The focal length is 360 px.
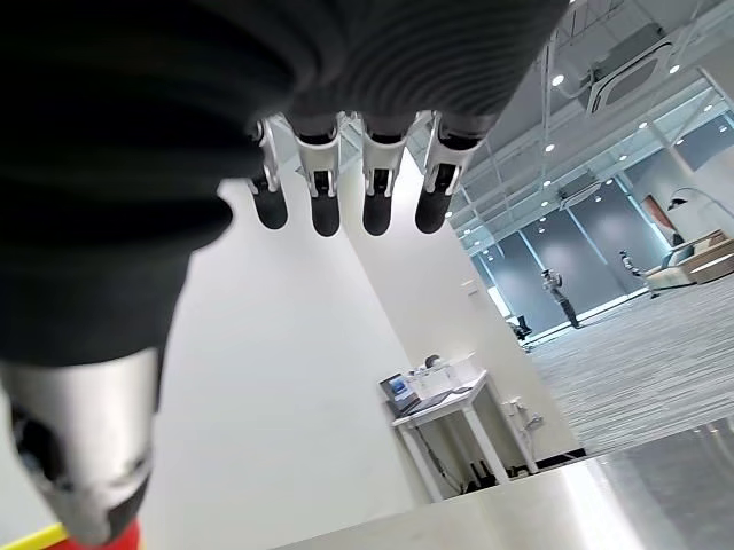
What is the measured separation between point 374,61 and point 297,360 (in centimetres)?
127.3

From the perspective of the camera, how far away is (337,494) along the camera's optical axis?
115.6cm

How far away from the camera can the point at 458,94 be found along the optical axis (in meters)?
0.08

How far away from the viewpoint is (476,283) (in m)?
1.99

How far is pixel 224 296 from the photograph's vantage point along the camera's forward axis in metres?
1.12

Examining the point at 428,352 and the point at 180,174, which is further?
the point at 428,352

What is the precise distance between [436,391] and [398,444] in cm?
32.5

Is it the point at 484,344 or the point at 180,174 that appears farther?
the point at 484,344

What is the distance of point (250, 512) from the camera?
877mm

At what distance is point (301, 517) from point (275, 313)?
637 millimetres

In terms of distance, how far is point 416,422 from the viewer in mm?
1620

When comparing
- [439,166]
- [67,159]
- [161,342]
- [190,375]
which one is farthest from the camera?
[190,375]

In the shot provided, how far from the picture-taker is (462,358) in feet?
6.20

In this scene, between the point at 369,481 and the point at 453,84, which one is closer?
the point at 453,84

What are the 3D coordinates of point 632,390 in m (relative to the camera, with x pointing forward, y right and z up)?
(2.199, 1.713, -0.591)

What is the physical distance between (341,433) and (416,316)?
0.94 meters

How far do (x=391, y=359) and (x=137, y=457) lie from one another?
193.8cm

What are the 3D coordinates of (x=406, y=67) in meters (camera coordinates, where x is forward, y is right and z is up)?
(0.069, 0.011, 0.043)

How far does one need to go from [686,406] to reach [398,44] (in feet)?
8.28

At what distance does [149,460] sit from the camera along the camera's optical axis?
0.08m

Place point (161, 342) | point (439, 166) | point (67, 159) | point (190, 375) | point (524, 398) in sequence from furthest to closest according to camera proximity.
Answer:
point (524, 398) → point (190, 375) → point (439, 166) → point (161, 342) → point (67, 159)

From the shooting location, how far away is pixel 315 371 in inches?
53.17

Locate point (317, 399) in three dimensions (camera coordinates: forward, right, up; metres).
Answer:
(1.282, -0.116, -0.378)
